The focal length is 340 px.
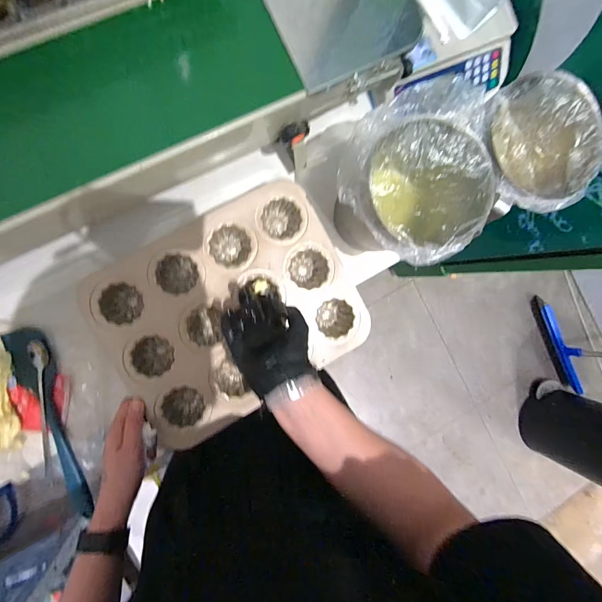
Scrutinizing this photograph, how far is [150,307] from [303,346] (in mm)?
207

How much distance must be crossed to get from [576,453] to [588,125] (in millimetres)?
1507

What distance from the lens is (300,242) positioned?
0.462 meters

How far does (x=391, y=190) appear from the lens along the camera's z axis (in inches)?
14.27

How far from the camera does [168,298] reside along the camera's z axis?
1.423 feet

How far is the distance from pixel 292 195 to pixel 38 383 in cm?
41.8

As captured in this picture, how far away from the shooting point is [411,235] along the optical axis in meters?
0.354

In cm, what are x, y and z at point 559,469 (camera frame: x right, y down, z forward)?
(102.6, 66.8, 142.9)

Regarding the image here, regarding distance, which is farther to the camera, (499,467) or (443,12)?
(499,467)

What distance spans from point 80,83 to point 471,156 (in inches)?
26.25

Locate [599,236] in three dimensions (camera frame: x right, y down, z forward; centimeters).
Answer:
(49.0, -10.7, 57.9)

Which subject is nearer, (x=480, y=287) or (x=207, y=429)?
(x=207, y=429)

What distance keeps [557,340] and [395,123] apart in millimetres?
1448

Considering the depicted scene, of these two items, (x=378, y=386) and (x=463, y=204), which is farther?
(x=378, y=386)

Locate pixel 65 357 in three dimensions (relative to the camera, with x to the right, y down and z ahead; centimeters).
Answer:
(-31.8, 7.5, 44.8)

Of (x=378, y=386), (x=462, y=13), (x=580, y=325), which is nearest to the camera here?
(x=462, y=13)

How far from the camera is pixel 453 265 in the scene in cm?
97.9

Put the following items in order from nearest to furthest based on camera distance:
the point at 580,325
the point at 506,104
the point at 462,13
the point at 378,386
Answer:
1. the point at 506,104
2. the point at 462,13
3. the point at 378,386
4. the point at 580,325

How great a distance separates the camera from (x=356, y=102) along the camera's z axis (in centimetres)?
51.1

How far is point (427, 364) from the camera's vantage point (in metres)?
1.416

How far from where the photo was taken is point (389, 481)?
337 mm

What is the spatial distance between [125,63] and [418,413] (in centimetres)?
142.3

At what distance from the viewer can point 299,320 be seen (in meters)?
0.400
